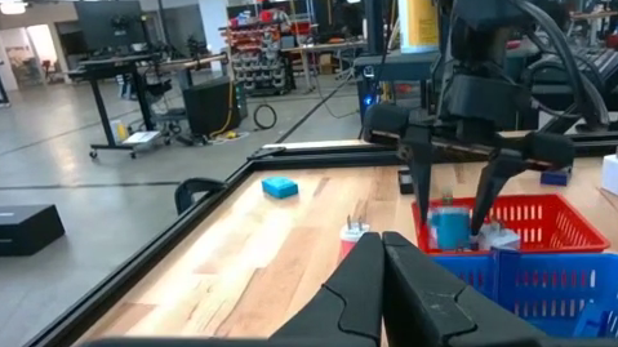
(1) Length of the straight line joining point (18, 208) and point (169, 245)?
A) 270 centimetres
B) 495 centimetres
C) 147 centimetres
Solution: A) 270 centimetres
(2) Say the depth of point (18, 208).
A) 168 centimetres
B) 104 centimetres
C) 271 centimetres
Solution: C) 271 centimetres
(3) please estimate depth for point (241, 67)
A) 717 centimetres
B) 489 centimetres
Solution: B) 489 centimetres
(4) Which lies at a shorter distance from the camera: point (12, 336) or point (347, 52)?
A) point (347, 52)
B) point (12, 336)
Solution: B) point (12, 336)
(5) Ranking point (212, 22) and point (169, 245) by distance from the camera, which comes out farther?
A) point (212, 22)
B) point (169, 245)
Solution: A) point (212, 22)
(6) Guess how far point (130, 38) is from the lens.
A) 200 centimetres
B) 367 centimetres
Solution: B) 367 centimetres
